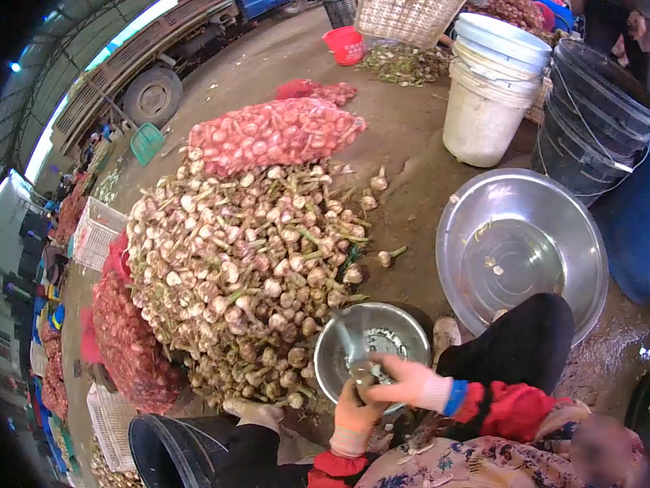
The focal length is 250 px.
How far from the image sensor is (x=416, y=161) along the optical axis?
97.5 cm

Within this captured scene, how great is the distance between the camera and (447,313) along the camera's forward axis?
705mm

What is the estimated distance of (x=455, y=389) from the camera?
0.273m

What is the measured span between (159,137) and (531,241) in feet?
11.045

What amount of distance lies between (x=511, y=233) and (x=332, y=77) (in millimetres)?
1537

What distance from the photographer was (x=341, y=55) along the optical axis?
4.787 feet

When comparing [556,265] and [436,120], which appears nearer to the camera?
[556,265]

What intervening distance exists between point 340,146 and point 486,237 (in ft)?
2.165

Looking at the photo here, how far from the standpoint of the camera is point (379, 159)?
1037 mm

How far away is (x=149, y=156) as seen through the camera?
234.3cm

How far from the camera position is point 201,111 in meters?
2.351

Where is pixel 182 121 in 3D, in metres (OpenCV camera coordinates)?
(-1.785, -1.476, 2.459)

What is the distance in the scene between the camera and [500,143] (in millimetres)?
694

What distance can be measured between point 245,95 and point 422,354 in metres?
2.358

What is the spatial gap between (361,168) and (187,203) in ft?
2.297

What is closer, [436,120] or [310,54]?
[436,120]

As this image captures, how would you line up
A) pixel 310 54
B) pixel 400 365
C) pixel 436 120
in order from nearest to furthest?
1. pixel 400 365
2. pixel 436 120
3. pixel 310 54

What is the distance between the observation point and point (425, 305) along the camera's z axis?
732 mm

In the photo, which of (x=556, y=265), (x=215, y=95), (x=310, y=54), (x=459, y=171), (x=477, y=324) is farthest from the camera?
(x=215, y=95)

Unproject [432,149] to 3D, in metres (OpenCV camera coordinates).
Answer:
(0.459, -0.420, 0.975)

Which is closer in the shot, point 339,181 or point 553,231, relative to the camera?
point 553,231

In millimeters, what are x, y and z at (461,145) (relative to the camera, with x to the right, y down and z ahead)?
(494, -371, 784)

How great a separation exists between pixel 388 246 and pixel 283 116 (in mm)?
633
